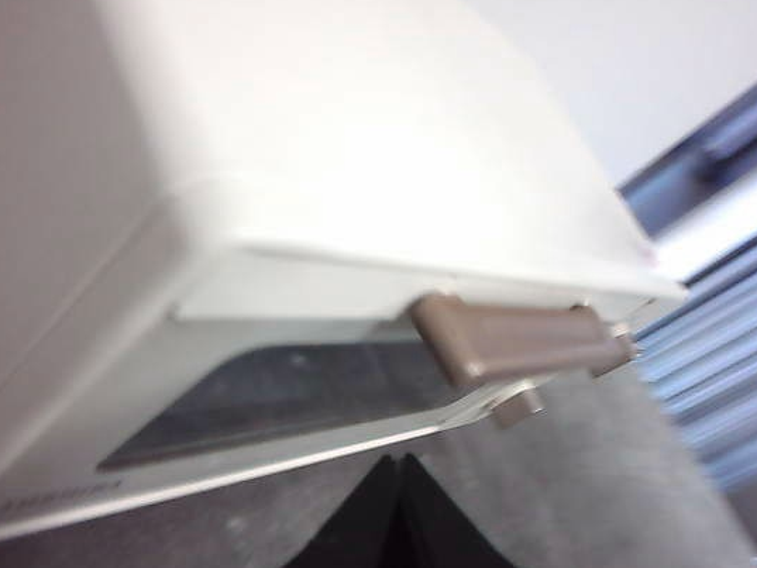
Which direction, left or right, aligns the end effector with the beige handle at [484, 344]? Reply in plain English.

Horizontally, the beige handle at [484, 344] is offset from the gripper to the right.

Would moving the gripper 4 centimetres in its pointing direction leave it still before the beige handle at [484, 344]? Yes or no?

Yes

